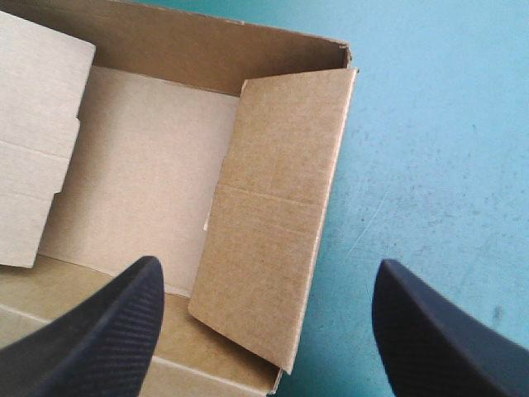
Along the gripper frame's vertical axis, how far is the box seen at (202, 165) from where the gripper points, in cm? 4.3 down
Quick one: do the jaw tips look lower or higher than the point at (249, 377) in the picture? higher
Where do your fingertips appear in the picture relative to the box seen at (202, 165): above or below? below
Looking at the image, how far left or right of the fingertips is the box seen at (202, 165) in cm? 5.6 to the left
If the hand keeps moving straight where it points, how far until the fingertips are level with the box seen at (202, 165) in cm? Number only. 24.0
